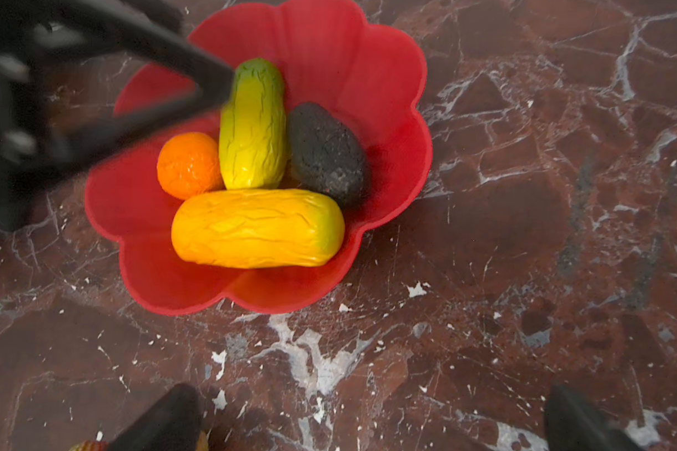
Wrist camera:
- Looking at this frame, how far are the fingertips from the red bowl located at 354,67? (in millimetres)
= 263
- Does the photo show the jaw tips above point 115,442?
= yes
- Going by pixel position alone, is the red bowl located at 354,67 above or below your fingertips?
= above
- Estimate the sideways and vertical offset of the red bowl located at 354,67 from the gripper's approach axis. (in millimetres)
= 8 left / 29 up
